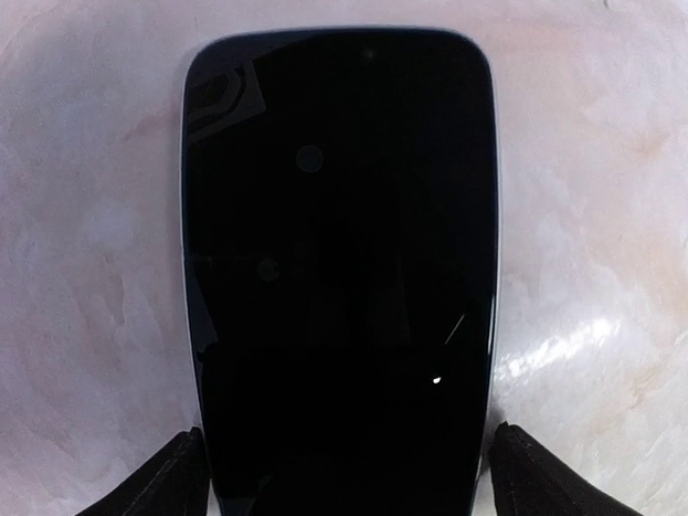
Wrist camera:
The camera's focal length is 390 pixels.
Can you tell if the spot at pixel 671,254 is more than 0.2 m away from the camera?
No
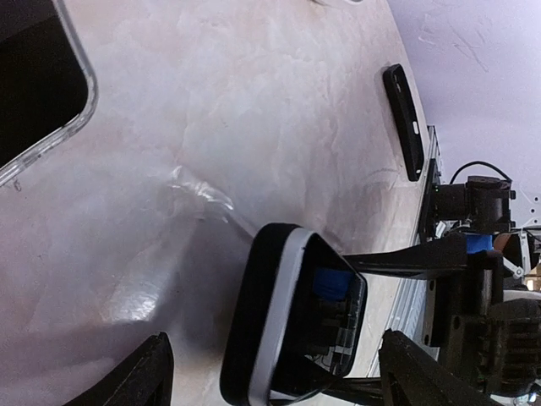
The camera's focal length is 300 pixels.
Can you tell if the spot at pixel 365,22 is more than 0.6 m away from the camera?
No
